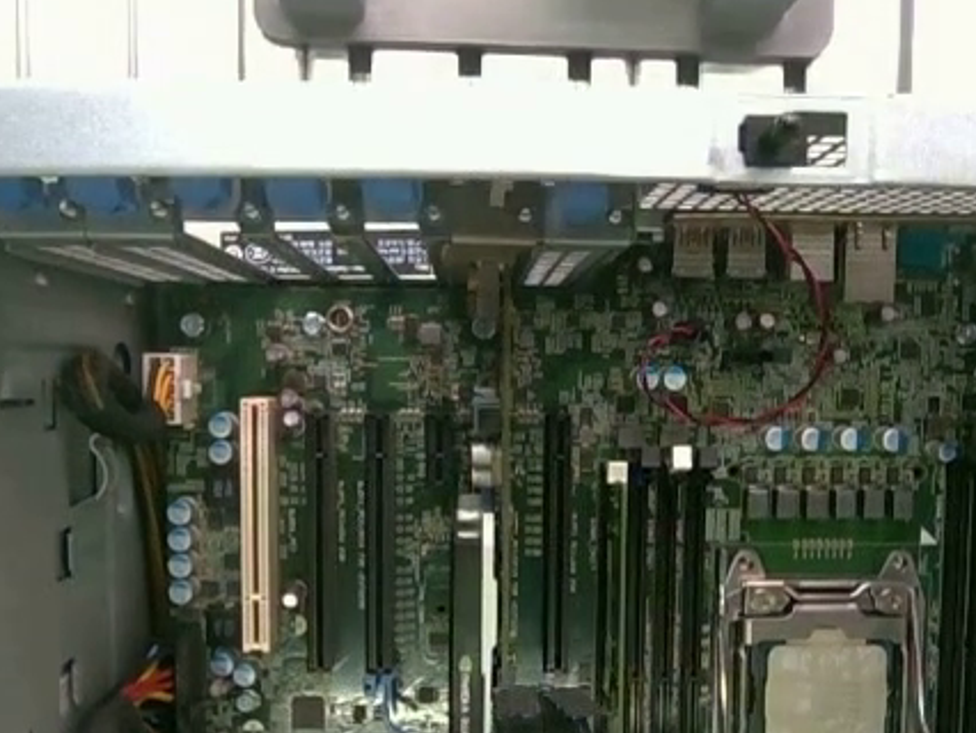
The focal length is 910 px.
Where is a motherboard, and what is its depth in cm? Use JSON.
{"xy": [640, 500], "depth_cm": 31.4}
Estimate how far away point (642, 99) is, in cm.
16.1
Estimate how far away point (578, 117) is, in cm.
16.1
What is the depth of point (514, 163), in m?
0.161
